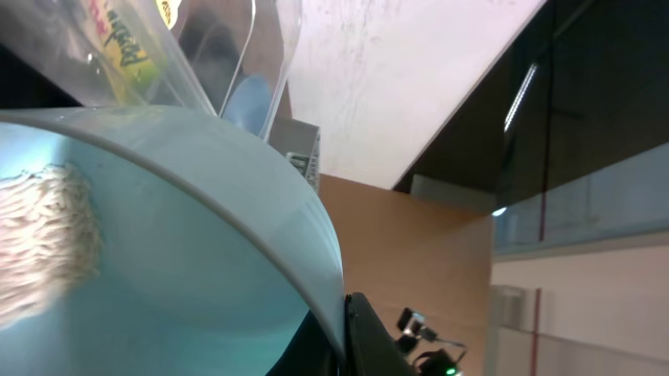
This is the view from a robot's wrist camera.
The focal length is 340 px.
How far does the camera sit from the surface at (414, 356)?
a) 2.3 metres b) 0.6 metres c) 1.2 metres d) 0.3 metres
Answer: b) 0.6 metres
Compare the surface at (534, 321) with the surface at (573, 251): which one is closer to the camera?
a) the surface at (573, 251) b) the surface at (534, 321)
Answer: a) the surface at (573, 251)
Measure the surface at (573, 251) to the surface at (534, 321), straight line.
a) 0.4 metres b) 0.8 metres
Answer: b) 0.8 metres
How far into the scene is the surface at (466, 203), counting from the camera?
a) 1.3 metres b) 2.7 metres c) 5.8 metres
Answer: a) 1.3 metres
